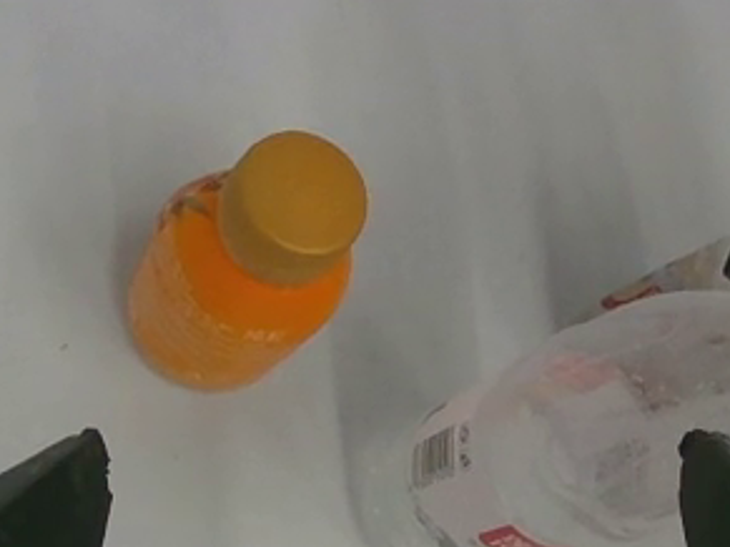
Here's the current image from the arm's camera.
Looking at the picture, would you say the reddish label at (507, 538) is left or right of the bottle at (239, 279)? Right.
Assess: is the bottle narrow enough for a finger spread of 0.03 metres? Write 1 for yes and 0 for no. 0
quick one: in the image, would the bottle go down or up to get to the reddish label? Down.
